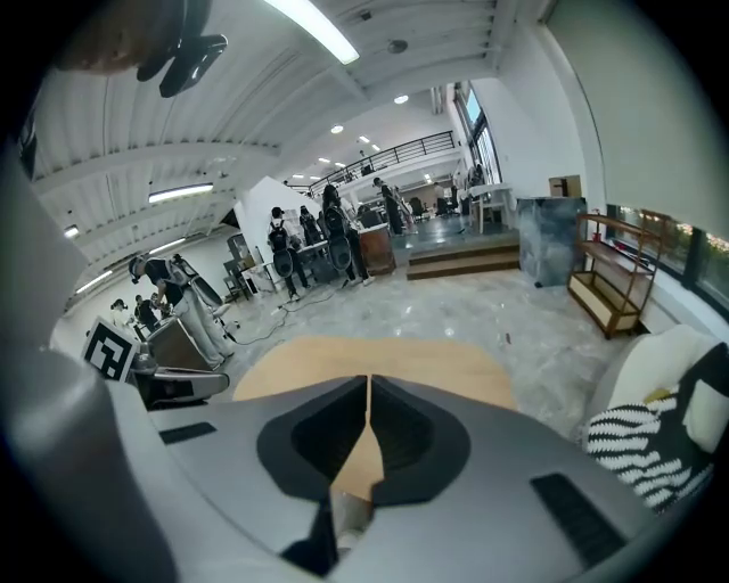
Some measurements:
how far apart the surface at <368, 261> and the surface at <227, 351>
2.40 metres or so.
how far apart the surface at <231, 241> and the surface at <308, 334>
4.92 metres or so.
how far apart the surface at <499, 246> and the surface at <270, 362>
2.64 metres or so.
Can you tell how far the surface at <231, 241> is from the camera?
Estimated at 4.44 metres.
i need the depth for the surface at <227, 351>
1.78 metres.
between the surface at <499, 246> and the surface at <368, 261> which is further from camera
The surface at <368, 261> is further.
